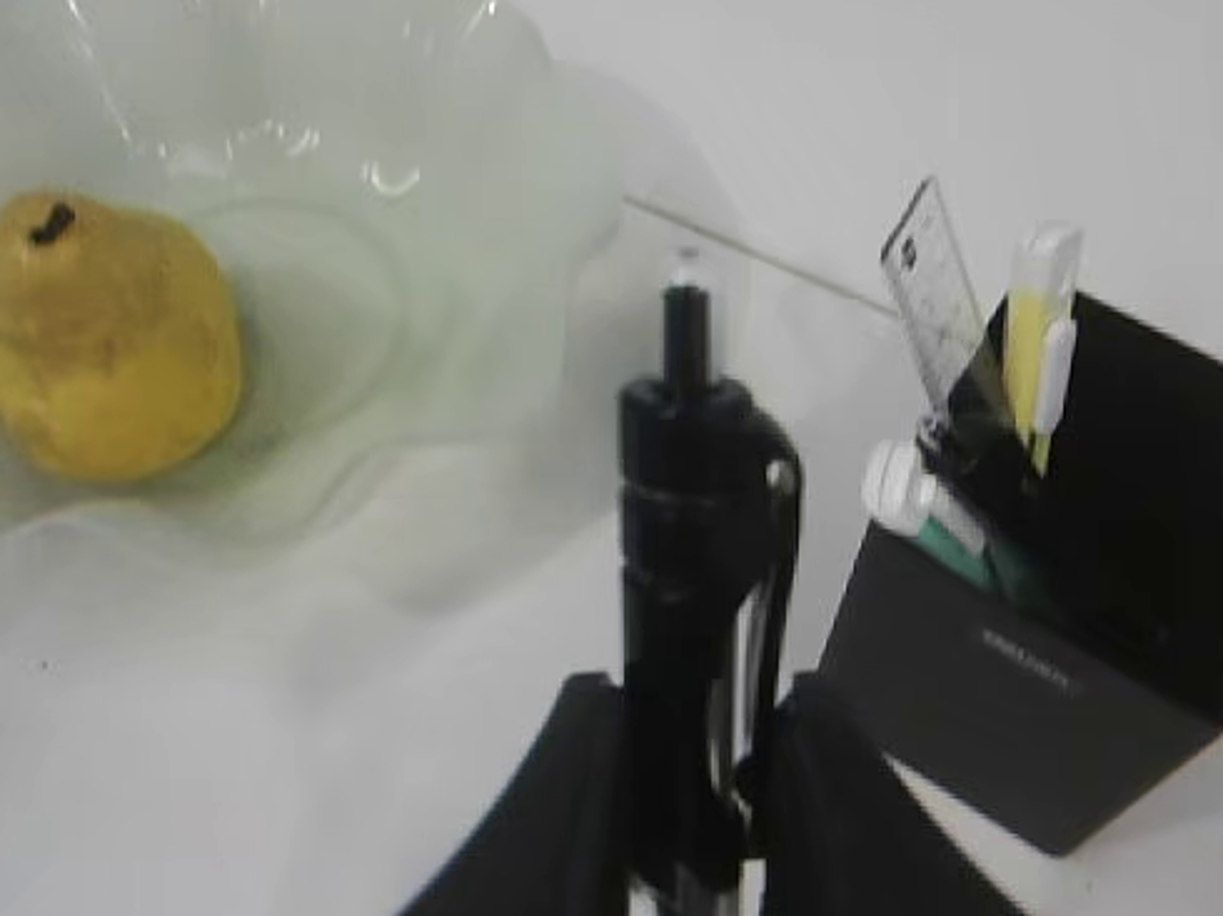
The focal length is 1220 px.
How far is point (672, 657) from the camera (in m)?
0.11
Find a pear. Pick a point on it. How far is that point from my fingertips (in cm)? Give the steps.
Where the fingertips would meet: pixel (692, 707), depth ≈ 12.1 cm
Pear: pixel (98, 338), depth ≈ 29.4 cm
Forward = object depth − fingertip depth = 29.4 − 12.1 = 17.3 cm
Right of the fingertips ≈ -14.3 cm
Down from the fingertips ≈ -5.2 cm
Distance = √(forward² + right² + down²) = √(17.3² + (-14.3)² + (-5.2)²) = 23.0 cm
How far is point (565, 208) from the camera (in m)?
0.35
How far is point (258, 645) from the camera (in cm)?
32.2
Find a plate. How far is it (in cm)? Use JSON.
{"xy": [403, 178], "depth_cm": 39.4}
